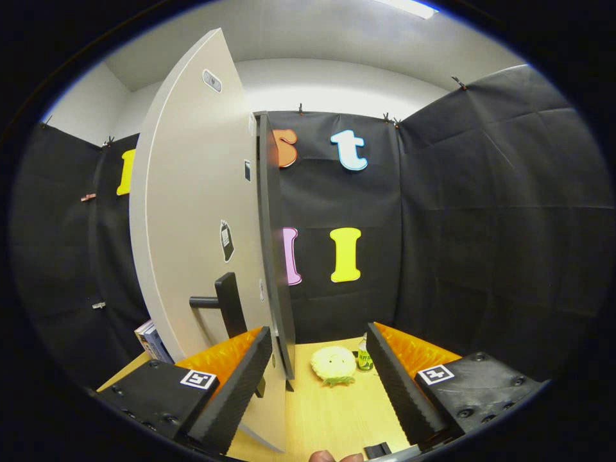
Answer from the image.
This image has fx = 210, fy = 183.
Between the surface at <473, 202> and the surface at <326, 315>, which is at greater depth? The surface at <326, 315>.
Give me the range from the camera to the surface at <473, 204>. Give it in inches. 25.3 inches.
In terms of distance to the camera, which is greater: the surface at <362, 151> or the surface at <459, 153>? The surface at <362, 151>.
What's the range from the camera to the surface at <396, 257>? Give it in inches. 42.7 inches.
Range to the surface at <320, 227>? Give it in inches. 39.9 inches.
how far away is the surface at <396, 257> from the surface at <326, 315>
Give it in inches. 20.7 inches.
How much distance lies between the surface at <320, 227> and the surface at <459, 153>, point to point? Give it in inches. 30.4 inches.
